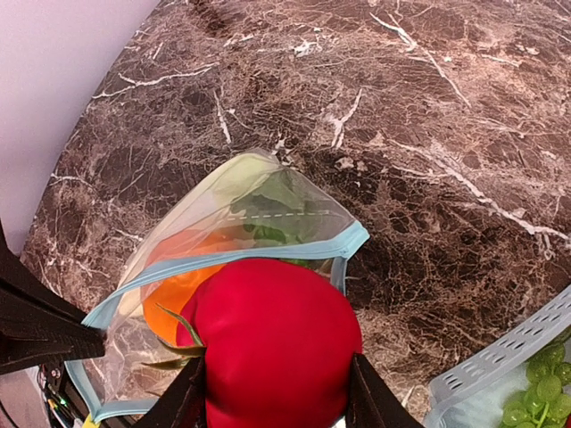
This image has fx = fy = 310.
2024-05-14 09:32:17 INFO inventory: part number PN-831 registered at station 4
**Would you say the red tomato seen at (272, 331) sits under 4 inches away from the camera?**
yes

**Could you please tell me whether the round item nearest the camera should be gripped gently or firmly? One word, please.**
Gently

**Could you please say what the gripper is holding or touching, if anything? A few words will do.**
A red tomato and a clear bag

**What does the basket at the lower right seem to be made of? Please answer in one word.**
Plastic

**Give me the depth of the point at (452, 283). I need it in inches. Digits only.**
7.8

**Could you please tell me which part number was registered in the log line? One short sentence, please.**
The registered part number is PN-831.

